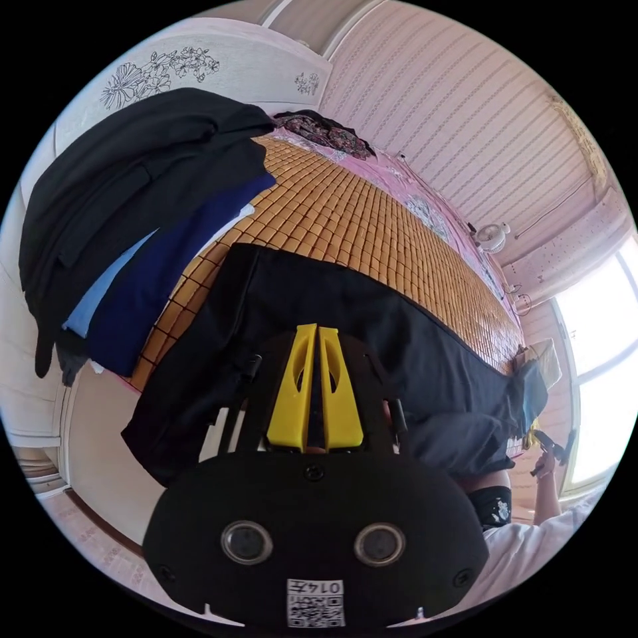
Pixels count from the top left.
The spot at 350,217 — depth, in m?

0.43 metres or so.

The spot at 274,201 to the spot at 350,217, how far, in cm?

Estimated: 19 centimetres.

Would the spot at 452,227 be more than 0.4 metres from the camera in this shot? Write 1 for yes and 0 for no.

1

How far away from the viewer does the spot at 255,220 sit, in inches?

Maybe 12 inches.

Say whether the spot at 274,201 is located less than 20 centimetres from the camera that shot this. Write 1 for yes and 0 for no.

0

